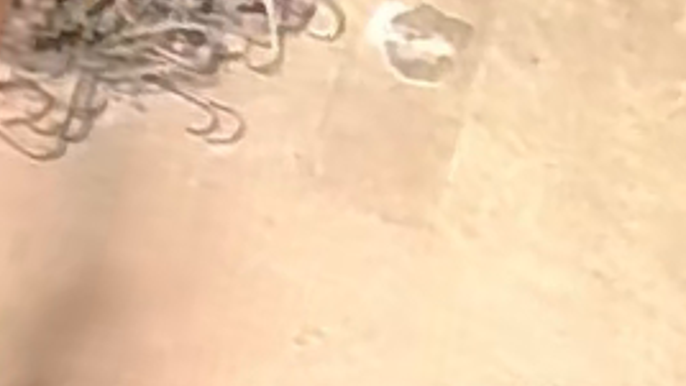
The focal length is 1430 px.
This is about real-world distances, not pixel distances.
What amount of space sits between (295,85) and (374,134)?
0.113 ft

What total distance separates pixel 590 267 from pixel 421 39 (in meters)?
0.103

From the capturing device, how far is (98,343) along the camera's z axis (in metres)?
0.458

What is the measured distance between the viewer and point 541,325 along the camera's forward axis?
0.450 m

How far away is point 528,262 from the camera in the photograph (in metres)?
0.461

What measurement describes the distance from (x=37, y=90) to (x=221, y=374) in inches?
4.88

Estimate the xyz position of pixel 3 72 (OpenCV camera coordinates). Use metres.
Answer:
(-0.118, -0.042, 0.501)

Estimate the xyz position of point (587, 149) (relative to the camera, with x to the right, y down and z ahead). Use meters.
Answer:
(0.082, -0.015, 0.481)

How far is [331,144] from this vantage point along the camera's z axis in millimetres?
487

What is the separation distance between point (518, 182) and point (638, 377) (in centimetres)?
7.7

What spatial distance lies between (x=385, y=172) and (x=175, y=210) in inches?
2.80

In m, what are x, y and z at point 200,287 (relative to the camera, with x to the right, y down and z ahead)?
(-0.046, 0.030, 0.466)

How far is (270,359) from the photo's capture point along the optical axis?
1.480 feet

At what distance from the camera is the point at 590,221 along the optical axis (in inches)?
18.41

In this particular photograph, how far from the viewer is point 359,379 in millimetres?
444

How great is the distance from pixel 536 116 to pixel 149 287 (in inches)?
5.58

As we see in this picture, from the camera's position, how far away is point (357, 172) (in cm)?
48.1

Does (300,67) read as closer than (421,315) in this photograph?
No

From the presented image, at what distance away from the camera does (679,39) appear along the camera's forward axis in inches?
19.78
